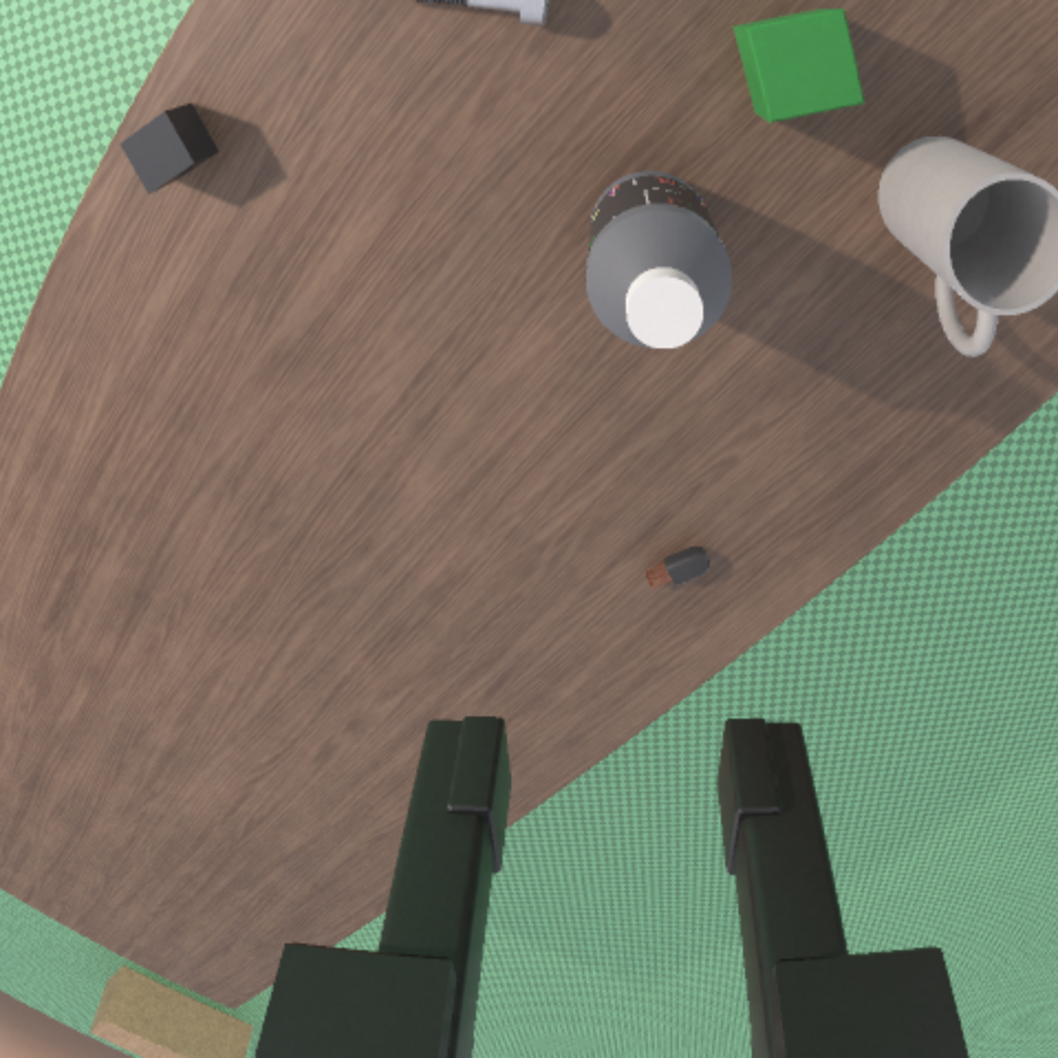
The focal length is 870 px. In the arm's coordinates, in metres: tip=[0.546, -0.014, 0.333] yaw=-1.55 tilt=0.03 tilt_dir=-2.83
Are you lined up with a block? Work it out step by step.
Block: at (168, 146)
Spot straight below the gripper: (612, 299)
Offset right in the image ≈ -0.232 m
Offset up in the image ≈ 0.071 m
Image right, in the arm's axes = (cos(yaw), sin(yaw)) = (cos(-1.55), sin(-1.55)) = (0.021, -1.000)
Image up, in the arm's axes = (-sin(yaw), cos(yaw)) = (1.000, 0.021)
Move = offset right * image right + offset up * image up = -0.232 * (0.021, -1.000) + 0.071 * (1.000, 0.021) = (0.066, 0.233) m
New position = tip + move = (0.546, -0.014) + (0.066, 0.233) = (0.612, 0.219) m
Distance to move = sqrt(0.066^2 + 0.233^2) = 0.242 m
Lined up (within 0.02 m)? 0.242 >= 0.02, so no
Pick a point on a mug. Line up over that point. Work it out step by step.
Mug: at (990, 236)
Spot straight below the gripper: (612, 299)
Offset right in the image ≈ 0.205 m
Offset up in the image ≈ 0.015 m
Image right, in the arm's axes = (cos(yaw), sin(yaw)) = (cos(-1.55), sin(-1.55)) = (0.021, -1.000)
Image up, in the arm's axes = (-sin(yaw), cos(yaw)) = (1.000, 0.021)
Move = offset right * image right + offset up * image up = 0.205 * (0.021, -1.000) + 0.015 * (1.000, 0.021) = (0.019, -0.205) m
New position = tip + move = (0.546, -0.014) + (0.019, -0.205) = (0.565, -0.219) m
Distance to move = sqrt(0.019^2 + (-0.205)^2) = 0.206 m
Lined up already (within 0.02 m)? 0.206 >= 0.02, so no
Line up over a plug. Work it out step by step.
Plug: at (679, 567)
Spot straight below the gripper: (612, 299)
Offset right in the image ≈ 0.044 m
Offset up in the image ≈ -0.211 m
Image right, in the arm's axes = (cos(yaw), sin(yaw)) = (cos(-1.55), sin(-1.55)) = (0.021, -1.000)
Image up, in the arm's axes = (-sin(yaw), cos(yaw)) = (1.000, 0.021)
Move = offset right * image right + offset up * image up = 0.044 * (0.021, -1.000) + (-0.211) * (1.000, 0.021) = (-0.210, -0.048) m
New position = tip + move = (0.546, -0.014) + (-0.210, -0.048) = (0.336, -0.062) m
Distance to move = sqrt((-0.210)^2 + (-0.048)^2) = 0.215 m
Lined up already (within 0.02 m)? 0.215 >= 0.02, so no
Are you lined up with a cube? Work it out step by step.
Cube: at (799, 65)
Spot straight below the gripper: (612, 299)
Offset right in the image ≈ 0.086 m
Offset up in the image ≈ 0.098 m
Image right, in the arm's axes = (cos(yaw), sin(yaw)) = (cos(-1.55), sin(-1.55)) = (0.021, -1.000)
Image up, in the arm's axes = (-sin(yaw), cos(yaw)) = (1.000, 0.021)
Move = offset right * image right + offset up * image up = 0.086 * (0.021, -1.000) + 0.098 * (1.000, 0.021) = (0.100, -0.084) m
New position = tip + move = (0.546, -0.014) + (0.100, -0.084) = (0.646, -0.098) m
Distance to move = sqrt(0.100^2 + (-0.084)^2) = 0.131 m
Lined up (within 0.02 m)? 0.131 >= 0.02, so no
